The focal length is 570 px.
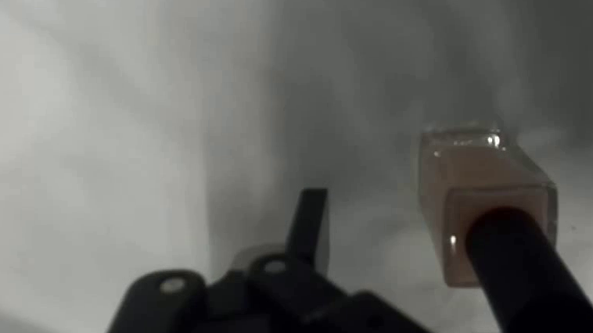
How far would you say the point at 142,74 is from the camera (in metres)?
0.165

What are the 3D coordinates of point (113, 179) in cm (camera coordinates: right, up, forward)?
(-5.3, -0.3, 17.7)

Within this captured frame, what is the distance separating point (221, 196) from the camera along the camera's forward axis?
177 mm

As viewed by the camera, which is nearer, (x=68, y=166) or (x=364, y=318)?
(x=364, y=318)

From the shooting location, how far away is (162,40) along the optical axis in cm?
16.1

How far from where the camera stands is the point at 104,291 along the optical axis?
19.1cm

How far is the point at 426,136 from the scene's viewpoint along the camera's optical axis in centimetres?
16.5

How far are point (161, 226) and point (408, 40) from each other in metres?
0.093

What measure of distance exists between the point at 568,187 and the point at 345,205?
0.069 meters

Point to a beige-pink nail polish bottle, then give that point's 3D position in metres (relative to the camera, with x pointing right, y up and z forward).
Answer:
[455,178], at (0.038, -0.003, 0.133)

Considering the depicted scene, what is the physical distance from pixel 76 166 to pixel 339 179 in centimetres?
7.6

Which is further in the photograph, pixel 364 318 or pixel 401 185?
pixel 401 185

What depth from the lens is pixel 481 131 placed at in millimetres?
163

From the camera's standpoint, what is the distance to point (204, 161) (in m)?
0.173

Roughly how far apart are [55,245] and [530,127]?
147mm

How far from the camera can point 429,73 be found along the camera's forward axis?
15.8cm

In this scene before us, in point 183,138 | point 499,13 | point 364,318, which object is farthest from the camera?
point 183,138

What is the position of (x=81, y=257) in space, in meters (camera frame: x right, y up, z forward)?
(-0.064, -0.027, 0.188)
